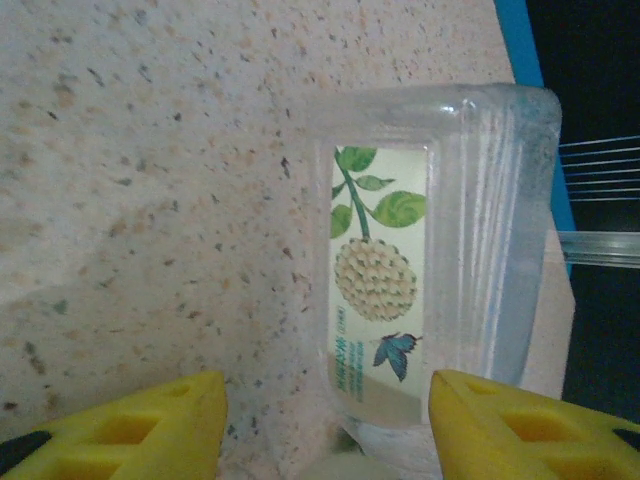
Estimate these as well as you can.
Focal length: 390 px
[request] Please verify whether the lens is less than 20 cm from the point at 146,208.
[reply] yes
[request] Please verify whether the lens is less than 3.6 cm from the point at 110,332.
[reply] no
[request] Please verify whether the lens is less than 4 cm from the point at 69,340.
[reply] no
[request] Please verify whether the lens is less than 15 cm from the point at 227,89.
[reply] yes
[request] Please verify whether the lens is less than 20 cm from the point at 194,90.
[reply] yes
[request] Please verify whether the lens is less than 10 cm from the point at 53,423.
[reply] yes
